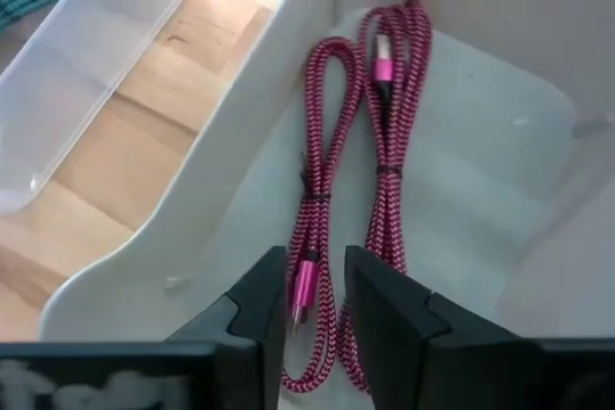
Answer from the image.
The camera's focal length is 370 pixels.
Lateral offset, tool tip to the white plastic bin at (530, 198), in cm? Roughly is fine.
Right 10 centimetres
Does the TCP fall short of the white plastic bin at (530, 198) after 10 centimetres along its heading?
No
